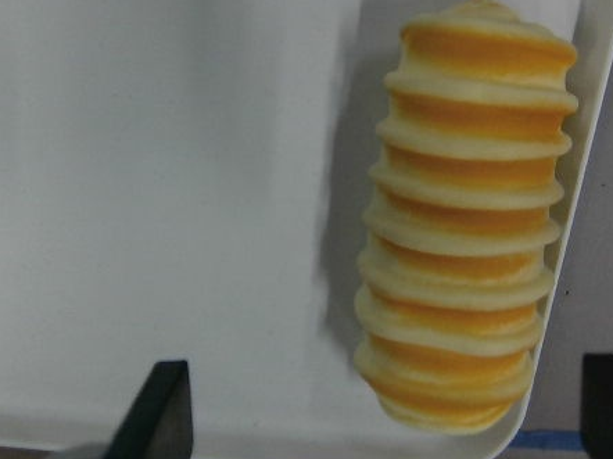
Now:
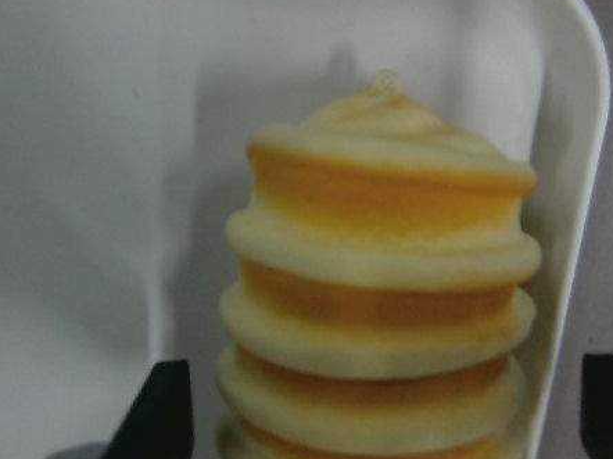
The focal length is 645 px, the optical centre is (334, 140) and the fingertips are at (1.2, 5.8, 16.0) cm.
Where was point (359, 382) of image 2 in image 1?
[473, 162]
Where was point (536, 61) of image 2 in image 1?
out of view
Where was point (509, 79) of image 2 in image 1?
[558, 1]
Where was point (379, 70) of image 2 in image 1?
out of view
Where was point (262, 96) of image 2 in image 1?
[402, 4]
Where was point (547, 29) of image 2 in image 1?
out of view
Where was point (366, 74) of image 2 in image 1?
out of view
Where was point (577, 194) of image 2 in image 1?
[599, 77]
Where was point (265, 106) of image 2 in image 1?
[403, 10]
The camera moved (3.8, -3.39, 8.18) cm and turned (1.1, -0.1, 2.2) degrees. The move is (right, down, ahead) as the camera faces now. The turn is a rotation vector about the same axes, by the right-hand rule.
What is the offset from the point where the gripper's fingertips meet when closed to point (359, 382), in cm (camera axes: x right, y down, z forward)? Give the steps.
Match in image 1: (473, 162)
Lens distortion: small
With the camera's turn undone = (473, 162) rotated by (-1.1, 0.1, -2.2) degrees = (475, 169)
Disparity in y = 169 - 382 = -213 px
Pixels from centre = 169 - 140 = 29 px
Depth = (focal length × move down - pixels from centre × move ahead) / disparity = (645 × (-3.39) - 29 × 8.18) / (-213) = (-2186.55 - 237.22) / (-213) = -2423.77 / (-213) = 11.4 cm
Right of the camera = (x - centre x) × depth / focal length = (359 - 334) × 11.4 / 645 = 0.4 cm
Down from the camera = (y - centre y) × depth / focal length = (382 - 140) × 11.4 / 645 = 4.3 cm
Offset = (right, down, depth) - fingertips = (0.4, 4.3, 11.4) - (1.2, 5.8, 16.0) = (-0.8, -1.5, -4.6) cm
Between the fingers? no
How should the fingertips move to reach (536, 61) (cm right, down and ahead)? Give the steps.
Match in image 1: out of view, so can't triangulate
Depth by eye ≈ 14.7 cm
Right of the camera = (x - centre x) × depth / focal length = (536 - 334) × 14.7 / 645 = 4.6 cm
Down from the camera = (y - centre y) × depth / focal length = (61 - 140) × 14.7 / 645 = -1.8 cm
Offset = (right, down, depth) - fingertips = (4.6, -1.8, 14.7) - (1.2, 5.8, 16.0) = (3.4, -7.6, -1.3) cm
Between the fingers? no
